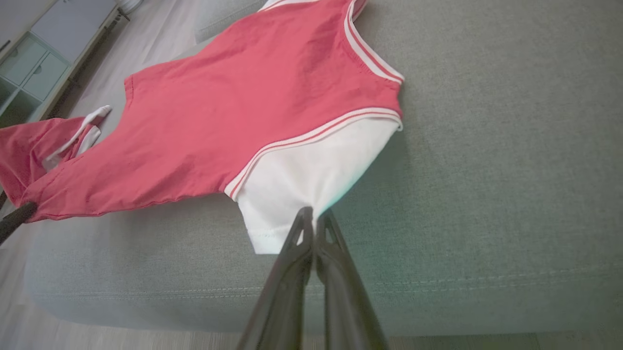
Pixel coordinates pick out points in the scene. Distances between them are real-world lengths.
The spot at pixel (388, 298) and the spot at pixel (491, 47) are 236 mm apart.
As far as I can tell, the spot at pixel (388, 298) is 187 mm from the camera.
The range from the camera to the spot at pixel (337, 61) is 255 mm.
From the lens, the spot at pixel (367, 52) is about 236 mm away.
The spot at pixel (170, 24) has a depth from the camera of 1820 mm.
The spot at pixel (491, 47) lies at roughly 206 mm from the camera.
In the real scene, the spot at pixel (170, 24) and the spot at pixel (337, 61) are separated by 2273 mm, point to point.
